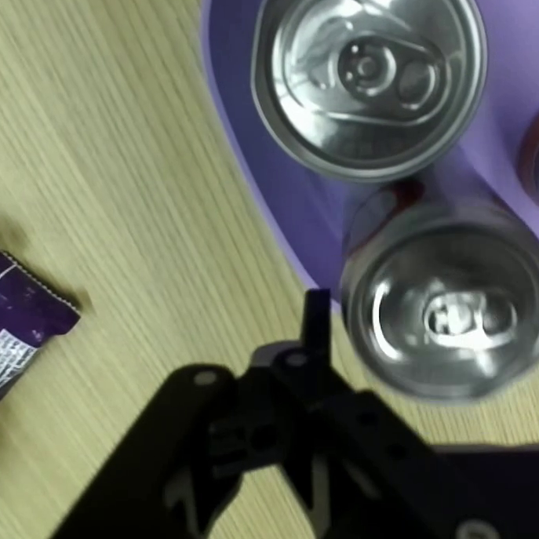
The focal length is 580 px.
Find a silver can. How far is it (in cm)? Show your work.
Position in the image: (369, 48)
Edge pixels: (252, 81), (483, 81)
Apparent span = 483 - 252 = 231 px
Physical span ≈ 5.5 cm
Distance from the camera = focal length · physical span / apparent span = 580 · 5.5 / 231 = 13.8 cm
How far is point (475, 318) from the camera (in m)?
0.140
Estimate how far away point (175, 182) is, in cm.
25.5
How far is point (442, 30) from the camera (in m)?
0.133
